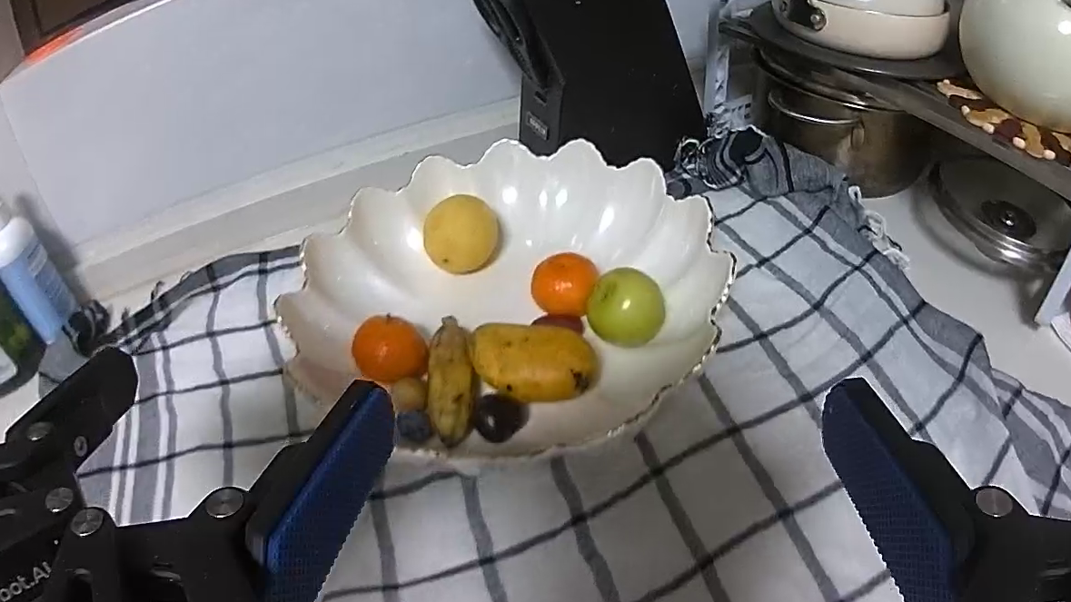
Input: If someone named the wrong side of the banana at (451,389) for the green apple at (624,306) from the camera's view, which side would a correction say: right or left?
Output: right
Input: To separate the banana at (451,389) from the green apple at (624,306) by inserting the gripper between them, on which side of the green apple at (624,306) does it enter in the image, left or right?
Output: left
Input: With scissors working down from the picture's top, which of the yellow lemon at (461,232) or the mango at (534,361) do they reach first?
Output: the yellow lemon
